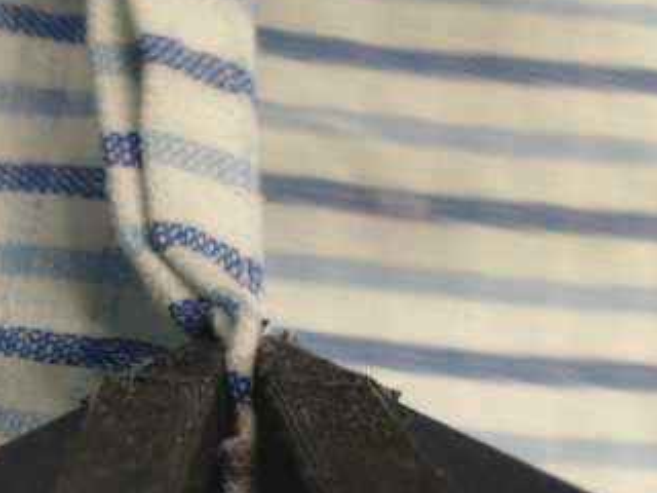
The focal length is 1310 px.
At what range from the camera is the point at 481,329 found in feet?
0.691

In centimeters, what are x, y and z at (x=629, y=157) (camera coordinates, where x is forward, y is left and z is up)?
(22.3, -4.9, 1.5)

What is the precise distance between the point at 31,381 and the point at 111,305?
1.6cm

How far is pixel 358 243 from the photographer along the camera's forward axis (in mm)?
214

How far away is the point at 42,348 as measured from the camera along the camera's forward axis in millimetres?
190

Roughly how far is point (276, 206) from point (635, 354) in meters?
0.062

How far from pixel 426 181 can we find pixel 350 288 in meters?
0.023

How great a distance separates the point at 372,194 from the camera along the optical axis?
0.711ft

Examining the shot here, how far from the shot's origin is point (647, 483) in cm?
20.5

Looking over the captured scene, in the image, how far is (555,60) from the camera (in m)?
0.228

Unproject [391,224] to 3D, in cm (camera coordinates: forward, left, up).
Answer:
(21.5, -1.0, 0.3)

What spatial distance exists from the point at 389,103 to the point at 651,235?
0.157ft

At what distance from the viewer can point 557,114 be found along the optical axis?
0.738ft

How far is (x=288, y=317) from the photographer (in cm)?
20.9

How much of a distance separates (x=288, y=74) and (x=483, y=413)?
0.065m

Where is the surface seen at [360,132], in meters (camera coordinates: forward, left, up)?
(0.220, -0.005, 0.019)

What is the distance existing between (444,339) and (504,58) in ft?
0.168

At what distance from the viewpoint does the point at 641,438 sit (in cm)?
20.7
